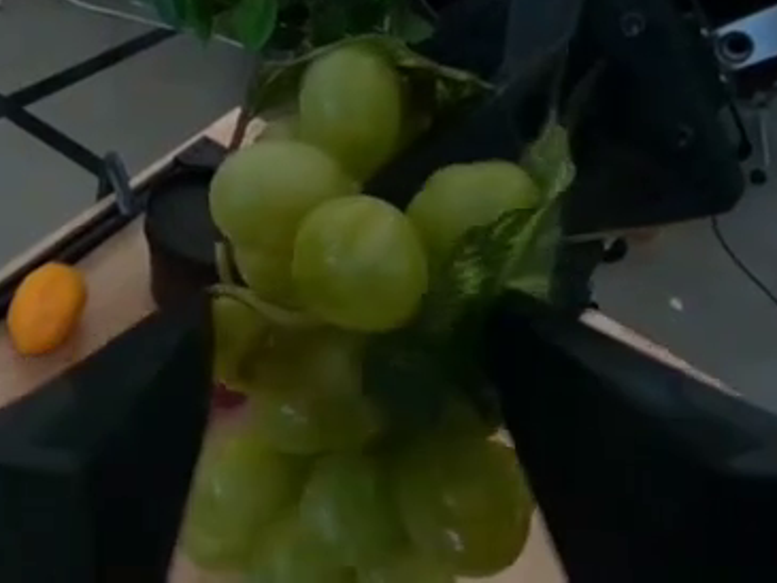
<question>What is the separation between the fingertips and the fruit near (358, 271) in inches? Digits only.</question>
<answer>0.6</answer>
